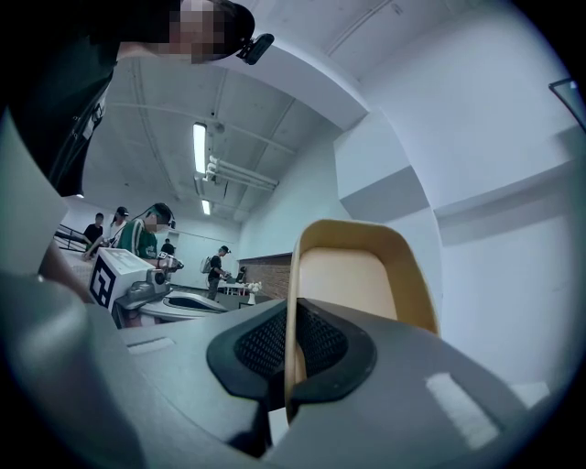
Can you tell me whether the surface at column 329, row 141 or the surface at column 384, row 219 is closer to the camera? surface at column 384, row 219
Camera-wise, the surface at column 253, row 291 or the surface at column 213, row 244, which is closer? surface at column 253, row 291
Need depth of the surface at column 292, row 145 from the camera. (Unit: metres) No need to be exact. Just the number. 2.1
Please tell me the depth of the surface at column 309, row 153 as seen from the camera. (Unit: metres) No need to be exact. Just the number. 1.8
